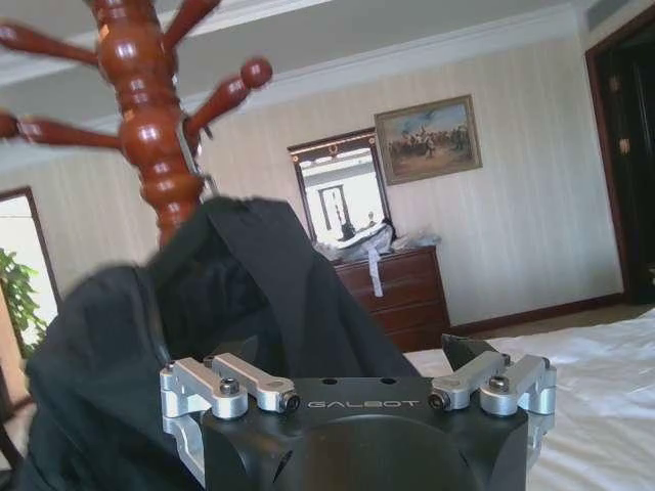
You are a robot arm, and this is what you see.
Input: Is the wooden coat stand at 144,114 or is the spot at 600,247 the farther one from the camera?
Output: That would be the spot at 600,247.
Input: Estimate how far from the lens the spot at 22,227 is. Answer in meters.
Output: 4.091 m, roughly.
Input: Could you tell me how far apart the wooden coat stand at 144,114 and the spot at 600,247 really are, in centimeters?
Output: Approximately 385.7 cm.
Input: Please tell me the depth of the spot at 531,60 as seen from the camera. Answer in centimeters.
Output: Around 330.2 cm.
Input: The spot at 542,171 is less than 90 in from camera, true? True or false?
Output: False
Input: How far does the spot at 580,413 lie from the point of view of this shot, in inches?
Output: 39.2 in from the camera.
